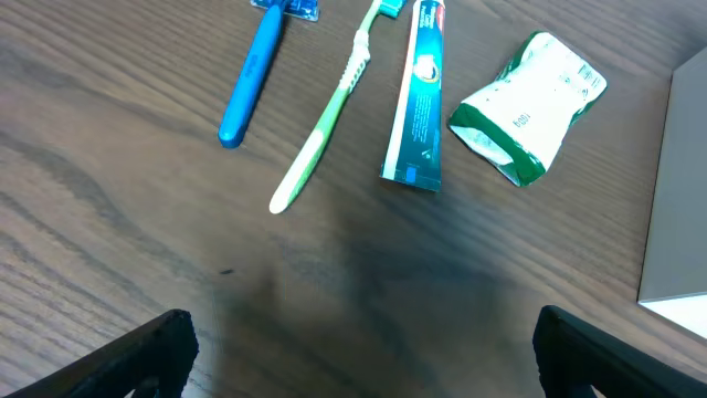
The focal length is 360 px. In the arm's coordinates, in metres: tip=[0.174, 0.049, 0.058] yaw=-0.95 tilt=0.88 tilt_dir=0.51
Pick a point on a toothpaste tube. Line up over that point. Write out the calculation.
Toothpaste tube: pixel (411, 165)
Spot straight below the gripper: (329, 339)
Gap right in the image ≈ 0.039 m
Gap up in the image ≈ 0.086 m
Image right, in the arm's axes = (cos(yaw), sin(yaw)) = (cos(-0.95), sin(-0.95)) = (0.582, -0.813)
Image up, in the arm's axes = (-sin(yaw), cos(yaw)) = (0.813, 0.582)
Move = gap right · image right + gap up · image up = 0.039 · (0.582, -0.813) + 0.086 · (0.813, 0.582) = (0.093, 0.018) m
Goal = tip + move = (0.174, 0.049) + (0.093, 0.018) = (0.267, 0.067) m
Length of the move = √(0.093² + 0.018²) = 0.095 m
Already lined up (within 0.02 m)? 0.095 ≥ 0.02, so no
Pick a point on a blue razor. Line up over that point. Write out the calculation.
Blue razor: pixel (259, 66)
Spot straight below the gripper: (329, 339)
Gap right in the image ≈ -0.046 m
Gap up in the image ≈ 0.139 m
Image right, in the arm's axes = (cos(yaw), sin(yaw)) = (cos(-0.95), sin(-0.95)) = (0.582, -0.813)
Image up, in the arm's axes = (-sin(yaw), cos(yaw)) = (0.813, 0.582)
Move = gap right · image right + gap up · image up = -0.046 · (0.582, -0.813) + 0.139 · (0.813, 0.582) = (0.086, 0.118) m
Goal = tip + move = (0.174, 0.049) + (0.086, 0.118) = (0.260, 0.167) m
Length of the move = √(0.086² + 0.118²) = 0.146 m
Already lined up (within 0.02 m)? 0.146 ≥ 0.02, so no
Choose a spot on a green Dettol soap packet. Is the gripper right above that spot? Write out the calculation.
Green Dettol soap packet: pixel (512, 121)
Spot straight below the gripper: (329, 339)
Gap right in the image ≈ 0.087 m
Gap up in the image ≈ 0.104 m
Image right, in the arm's axes = (cos(yaw), sin(yaw)) = (cos(-0.95), sin(-0.95)) = (0.582, -0.813)
Image up, in the arm's axes = (-sin(yaw), cos(yaw)) = (0.813, 0.582)
Move = gap right · image right + gap up · image up = 0.087 · (0.582, -0.813) + 0.104 · (0.813, 0.582) = (0.135, -0.010) m
Goal = tip + move = (0.174, 0.049) + (0.135, -0.010) = (0.309, 0.039) m
Length of the move = √(0.135² + (-0.010)²) = 0.135 m
Lined up (within 0.02 m)? 0.135 ≥ 0.02, so no
